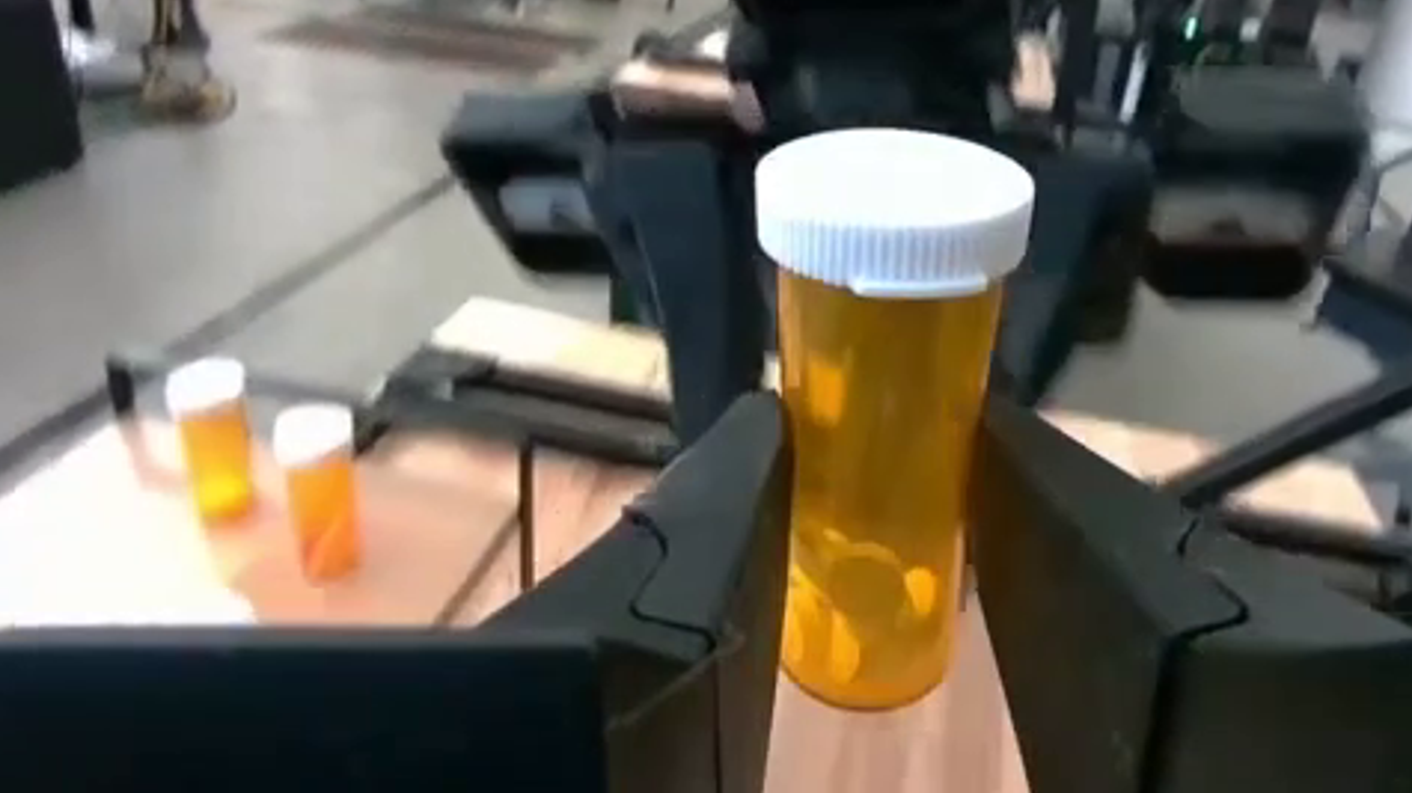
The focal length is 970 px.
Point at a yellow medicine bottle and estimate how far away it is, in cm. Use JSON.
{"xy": [890, 206], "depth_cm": 8.8}
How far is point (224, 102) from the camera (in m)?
3.652
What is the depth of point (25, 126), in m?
2.788
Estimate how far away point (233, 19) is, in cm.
469.7
